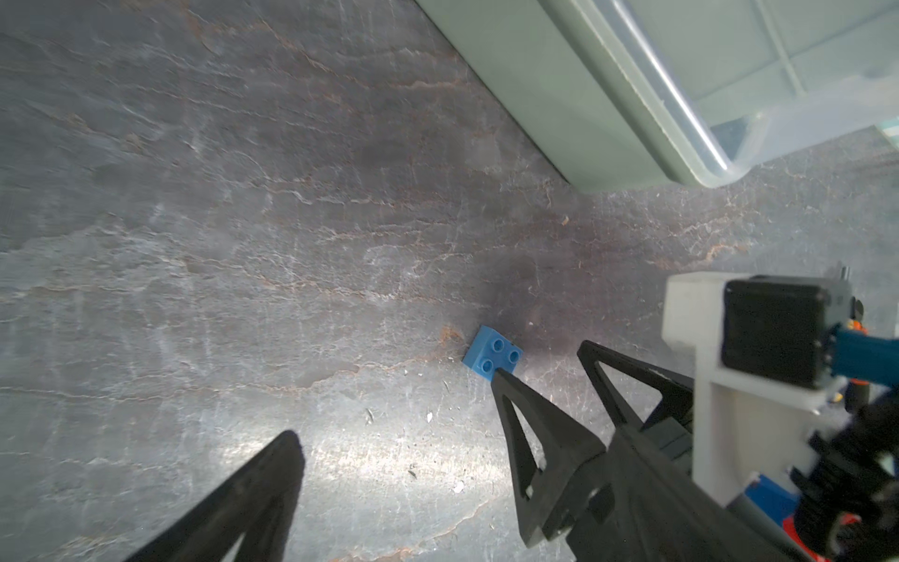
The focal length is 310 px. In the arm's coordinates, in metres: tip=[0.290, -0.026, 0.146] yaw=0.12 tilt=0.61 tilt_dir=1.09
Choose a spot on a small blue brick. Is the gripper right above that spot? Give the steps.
Small blue brick: at (491, 354)
Where the gripper would land: (381, 354)
Error right in the image: about 0.077 m
Error up in the image: about -0.002 m
Image right, in the arm's axes = (cos(yaw), sin(yaw)) = (cos(0.12), sin(0.12)) = (0.993, 0.120)
Image up, in the arm's axes = (-sin(yaw), cos(yaw)) = (-0.120, 0.993)
Move = error right * image right + error up * image up = 0.077 * (0.993, 0.120) + (-0.002) * (-0.120, 0.993) = (0.077, 0.007) m
Goal = tip + move = (0.290, -0.026) + (0.077, 0.007) = (0.367, -0.019) m
Length of the move = sqrt(0.077^2 + 0.007^2) = 0.077 m
Lined up (within 0.02 m)? 0.077 >= 0.02, so no
